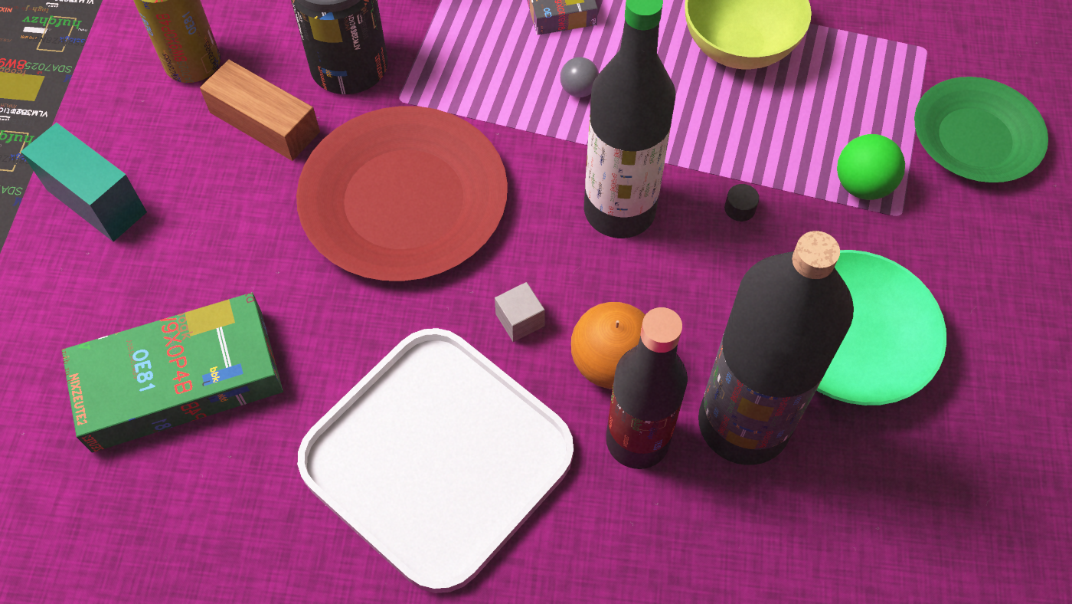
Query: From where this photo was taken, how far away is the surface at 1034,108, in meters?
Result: 1.197 m
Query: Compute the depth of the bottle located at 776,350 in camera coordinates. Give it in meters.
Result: 0.824 m
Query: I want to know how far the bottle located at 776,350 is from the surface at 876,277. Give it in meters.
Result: 0.323 m
